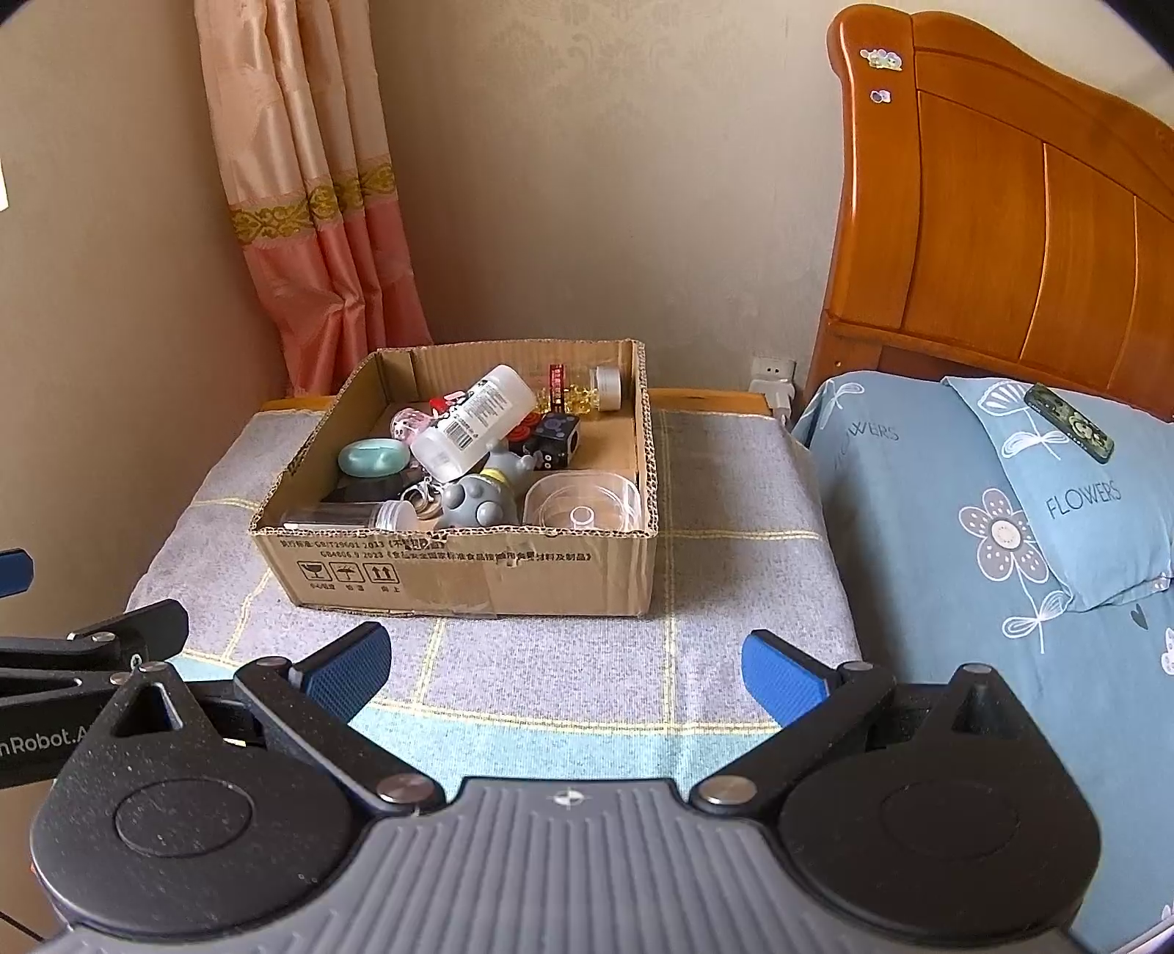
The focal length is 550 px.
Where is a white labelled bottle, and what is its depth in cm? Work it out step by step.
Position in the image: (473, 418)
Edges: (424, 468), (524, 381)
Apparent size = √((524 − 424)² + (468 − 381)²) = 133 px
Physical size ≈ 9.8 cm
Distance = focal length × physical size / apparent size = 550 × 9.8 / 133 = 40.5 cm
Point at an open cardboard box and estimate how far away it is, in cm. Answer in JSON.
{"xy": [469, 573], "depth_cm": 31.2}
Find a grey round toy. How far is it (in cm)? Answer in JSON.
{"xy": [478, 501], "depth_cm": 34.8}
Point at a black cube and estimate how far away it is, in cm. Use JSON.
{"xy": [555, 436], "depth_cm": 41.3}
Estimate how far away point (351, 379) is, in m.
0.438
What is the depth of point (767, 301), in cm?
90.3
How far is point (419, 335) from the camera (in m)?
0.857
